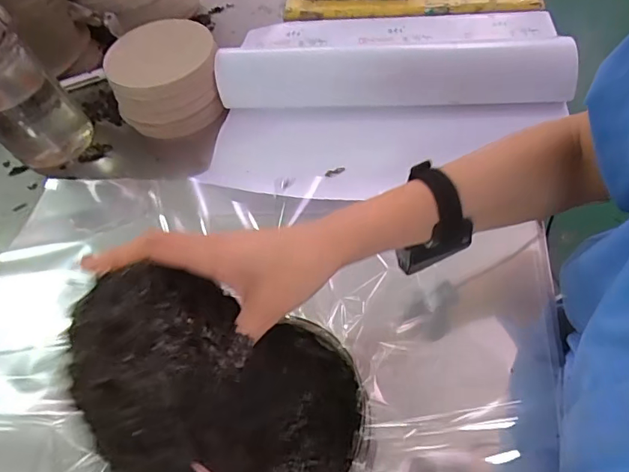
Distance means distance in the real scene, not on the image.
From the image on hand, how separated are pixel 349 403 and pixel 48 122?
533mm

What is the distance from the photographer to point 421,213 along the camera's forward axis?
0.36 meters

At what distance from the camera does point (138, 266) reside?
321mm

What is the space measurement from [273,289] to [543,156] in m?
0.24

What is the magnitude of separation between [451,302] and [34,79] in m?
0.58

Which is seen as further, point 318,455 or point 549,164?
point 318,455

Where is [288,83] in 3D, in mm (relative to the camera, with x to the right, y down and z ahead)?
(-32, -210, 636)

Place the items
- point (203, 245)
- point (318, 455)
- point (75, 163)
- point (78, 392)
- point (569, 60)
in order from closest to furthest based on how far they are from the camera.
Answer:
point (78, 392)
point (203, 245)
point (318, 455)
point (569, 60)
point (75, 163)

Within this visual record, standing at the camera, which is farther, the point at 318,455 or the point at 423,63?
the point at 423,63

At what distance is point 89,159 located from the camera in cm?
70.4

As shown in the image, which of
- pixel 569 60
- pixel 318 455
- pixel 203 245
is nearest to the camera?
pixel 203 245

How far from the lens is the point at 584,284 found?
0.32m

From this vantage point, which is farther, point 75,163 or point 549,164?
point 75,163

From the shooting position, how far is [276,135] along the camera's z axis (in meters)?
0.64

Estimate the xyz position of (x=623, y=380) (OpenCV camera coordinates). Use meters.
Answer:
(0.165, 0.078, 0.230)

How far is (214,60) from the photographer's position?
0.65 m

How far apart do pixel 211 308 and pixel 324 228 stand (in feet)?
0.31

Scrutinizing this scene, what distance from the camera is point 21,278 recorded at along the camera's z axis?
56.9 cm

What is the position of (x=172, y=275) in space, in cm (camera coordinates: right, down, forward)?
(-9.1, 2.5, 33.4)

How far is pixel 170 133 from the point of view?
2.257 feet

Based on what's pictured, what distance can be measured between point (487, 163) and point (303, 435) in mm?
279

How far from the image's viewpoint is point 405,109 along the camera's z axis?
2.042 feet

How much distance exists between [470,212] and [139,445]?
26.9 cm
